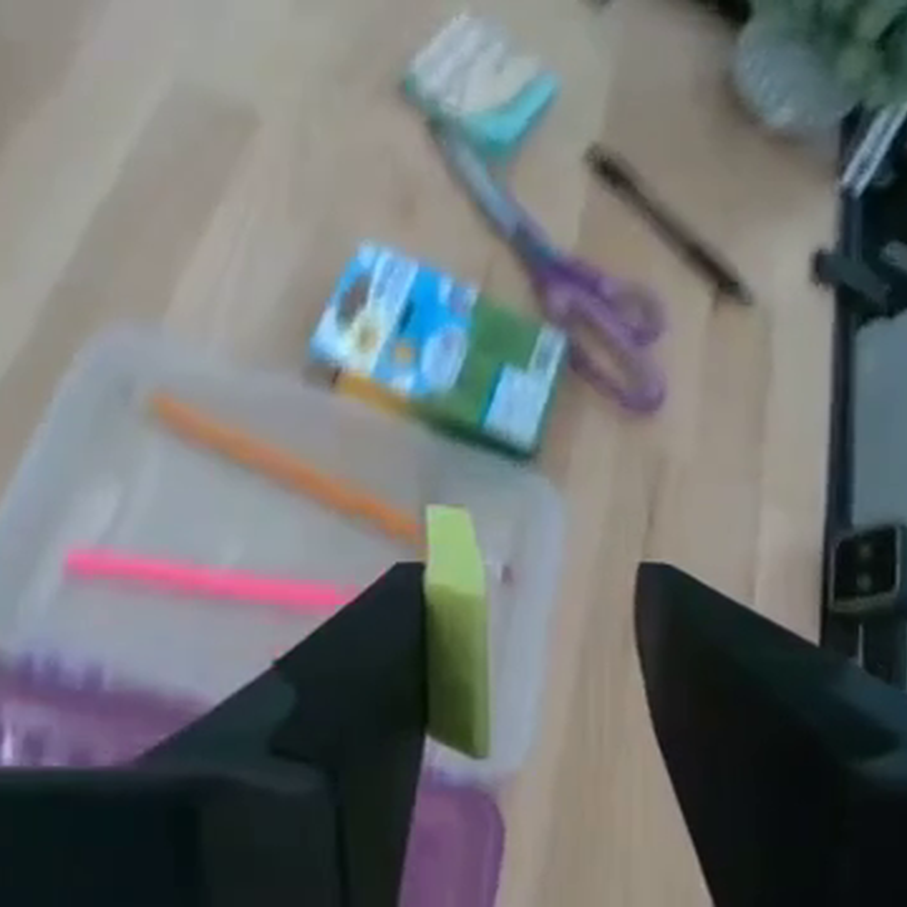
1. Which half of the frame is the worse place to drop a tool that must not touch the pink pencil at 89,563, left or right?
Left
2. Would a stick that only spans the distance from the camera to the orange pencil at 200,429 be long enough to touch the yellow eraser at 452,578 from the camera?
Yes
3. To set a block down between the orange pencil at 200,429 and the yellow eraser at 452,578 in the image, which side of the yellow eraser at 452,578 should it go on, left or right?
Left
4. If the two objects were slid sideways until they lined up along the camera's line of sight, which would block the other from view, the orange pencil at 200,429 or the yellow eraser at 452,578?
The yellow eraser
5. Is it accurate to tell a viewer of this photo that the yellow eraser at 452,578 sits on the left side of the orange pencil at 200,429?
No
